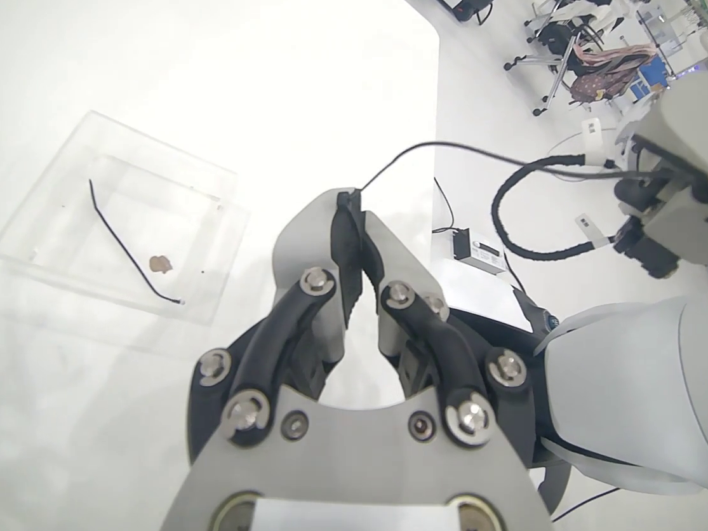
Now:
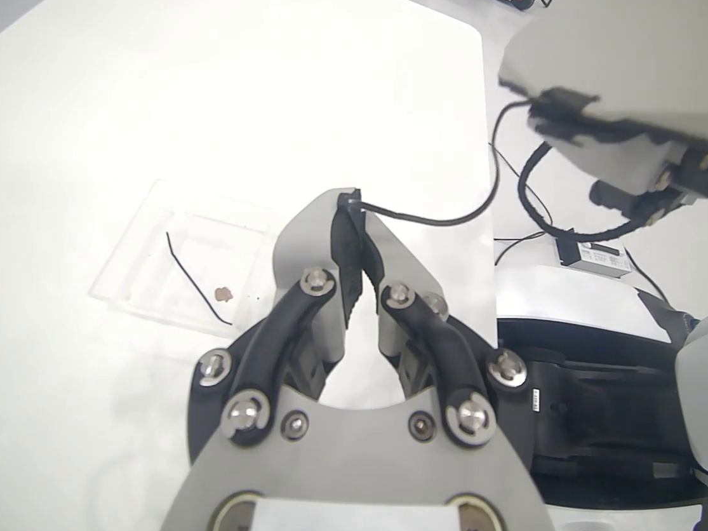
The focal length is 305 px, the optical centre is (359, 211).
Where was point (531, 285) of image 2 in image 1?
[434, 274]
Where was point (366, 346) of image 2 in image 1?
hidden
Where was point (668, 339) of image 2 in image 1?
[531, 329]
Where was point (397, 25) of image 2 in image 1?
[367, 2]
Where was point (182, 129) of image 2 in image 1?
[117, 53]
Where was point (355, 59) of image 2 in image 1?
[325, 26]
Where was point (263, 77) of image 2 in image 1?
[223, 16]
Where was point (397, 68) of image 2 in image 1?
[364, 48]
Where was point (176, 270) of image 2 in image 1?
[101, 230]
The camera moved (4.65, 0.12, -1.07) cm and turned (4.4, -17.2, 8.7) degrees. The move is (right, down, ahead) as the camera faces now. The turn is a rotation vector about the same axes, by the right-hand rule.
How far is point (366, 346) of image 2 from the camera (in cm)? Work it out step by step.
Same point in image 1: hidden, so can't triangulate
Depth by eye ≈ 24.6 cm
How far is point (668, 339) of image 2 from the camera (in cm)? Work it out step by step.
Same point in image 1: (531, 329)
Lens distortion: too large to triangulate
Depth by eye ≈ 59.7 cm
